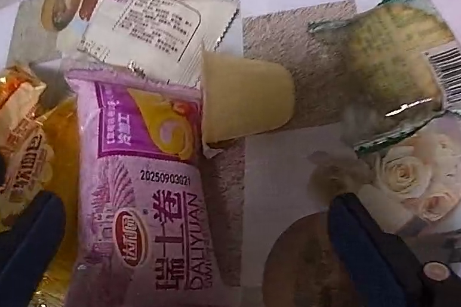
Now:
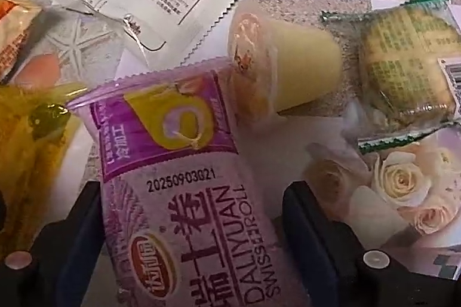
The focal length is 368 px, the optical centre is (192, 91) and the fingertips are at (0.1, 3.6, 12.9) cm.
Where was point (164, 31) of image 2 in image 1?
[166, 71]
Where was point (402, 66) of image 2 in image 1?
[386, 67]
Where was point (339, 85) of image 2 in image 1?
[333, 92]
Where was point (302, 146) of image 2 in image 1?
[305, 156]
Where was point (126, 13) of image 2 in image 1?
[129, 59]
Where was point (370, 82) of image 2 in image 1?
[359, 87]
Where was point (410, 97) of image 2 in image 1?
[396, 96]
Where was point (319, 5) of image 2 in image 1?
[306, 16]
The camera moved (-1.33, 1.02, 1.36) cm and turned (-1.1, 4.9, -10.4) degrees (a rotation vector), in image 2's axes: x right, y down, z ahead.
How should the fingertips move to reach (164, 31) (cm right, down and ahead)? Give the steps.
Match in image 1: (166, 71)
Lens distortion: small
Without the rotation = (166, 71) rotated by (1.1, -4.9, 10.4) degrees = (139, 56)
Parallax in x = 139 - 164 = -25 px
Pixels from centre = 139 - 192 = -53 px
Depth = (focal length * move right - pixels from centre * move ahead) / parallax = (368 * (-1.33) - (-53) * 1.36) / (-25) = (-489.44 - (-72.08)) / (-25) = -417.36 / (-25) = 16.7 cm
Right of the camera = (x - centre x) * depth / focal length = (164 - 192) * 16.7 / 368 = -1.3 cm
Down from the camera = (y - centre y) * depth / focal length = (31 - 91) * 16.7 / 368 = -2.7 cm
Offset = (right, down, depth) - fingertips = (-1.3, -2.7, 16.7) - (0.1, 3.6, 12.9) = (-1.4, -6.3, 3.8) cm
Between the fingers? no
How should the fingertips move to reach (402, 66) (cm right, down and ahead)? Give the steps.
Match in image 1: (386, 67)
Lens distortion: too large to triangulate
Depth by eye: about 12.1 cm
Right of the camera: about 7.8 cm
Down from the camera: about -0.9 cm
Offset = (right, down, depth) - fingertips = (7.8, -0.9, 12.1) - (0.1, 3.6, 12.9) = (7.7, -4.5, -0.8) cm
Between the fingers? no
